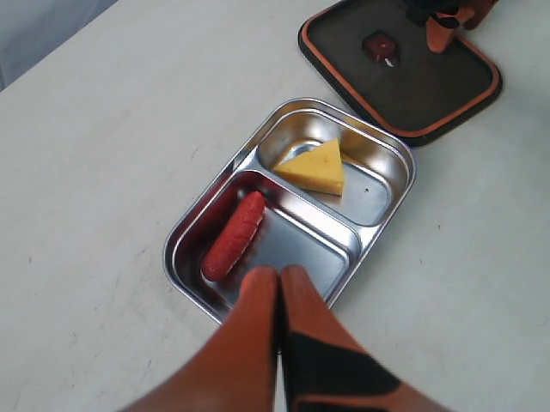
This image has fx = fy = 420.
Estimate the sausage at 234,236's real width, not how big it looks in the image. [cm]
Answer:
3 cm
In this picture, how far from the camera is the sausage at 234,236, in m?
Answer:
0.40 m
